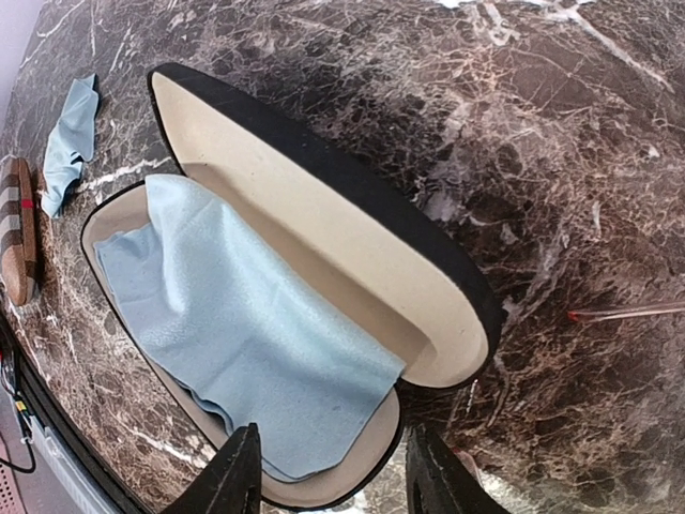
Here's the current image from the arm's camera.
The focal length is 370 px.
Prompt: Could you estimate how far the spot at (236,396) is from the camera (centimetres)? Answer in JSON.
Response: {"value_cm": 11.0}

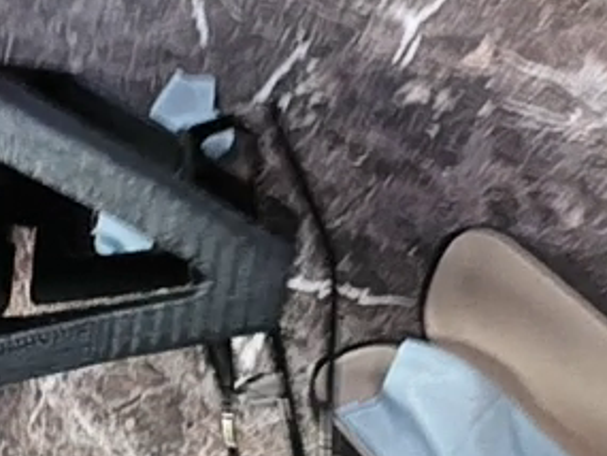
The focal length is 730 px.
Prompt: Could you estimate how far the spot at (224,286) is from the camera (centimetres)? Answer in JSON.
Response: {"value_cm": 13.1}

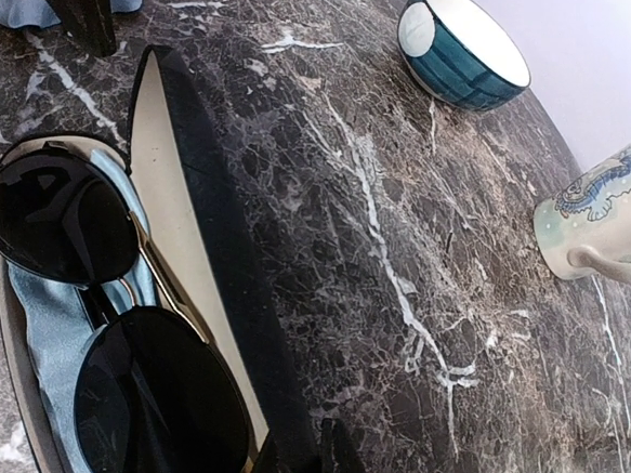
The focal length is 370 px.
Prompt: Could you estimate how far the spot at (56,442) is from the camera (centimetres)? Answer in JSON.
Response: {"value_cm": 8.8}

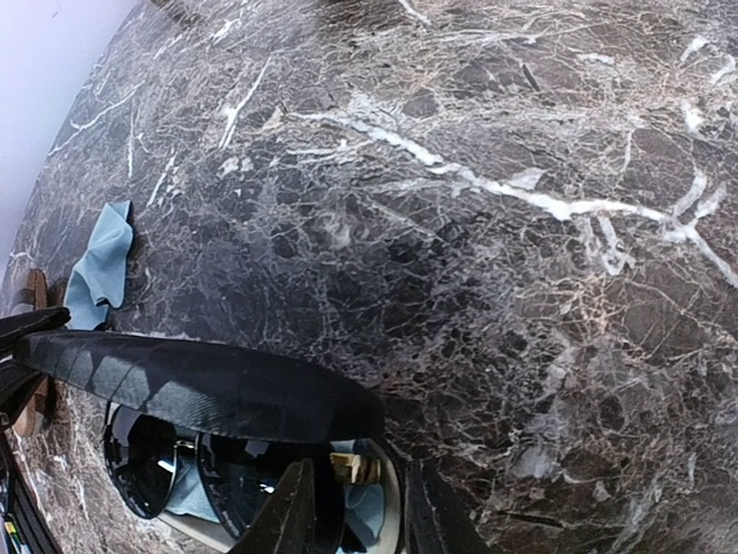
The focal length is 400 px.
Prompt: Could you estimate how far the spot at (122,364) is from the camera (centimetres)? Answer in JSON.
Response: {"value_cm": 7.4}

